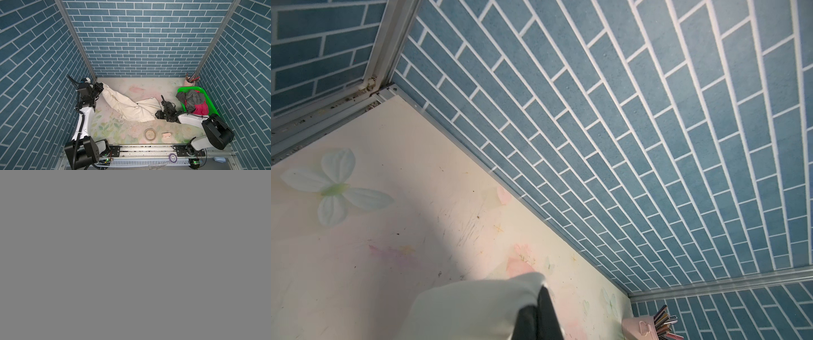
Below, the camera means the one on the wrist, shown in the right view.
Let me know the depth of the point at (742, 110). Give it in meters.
0.361 m
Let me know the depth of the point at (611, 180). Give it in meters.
0.515 m
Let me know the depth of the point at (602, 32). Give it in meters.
0.320 m
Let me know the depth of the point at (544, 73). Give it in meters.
0.372 m
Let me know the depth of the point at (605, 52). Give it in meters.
0.336 m
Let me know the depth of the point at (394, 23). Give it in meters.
0.338 m
